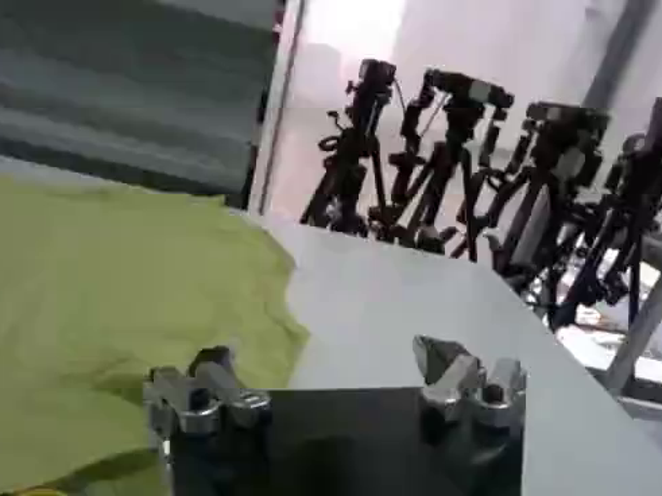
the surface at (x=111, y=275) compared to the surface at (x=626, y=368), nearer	surface at (x=111, y=275)
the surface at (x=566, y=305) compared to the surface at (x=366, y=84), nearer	surface at (x=366, y=84)
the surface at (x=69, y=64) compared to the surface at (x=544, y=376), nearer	surface at (x=544, y=376)
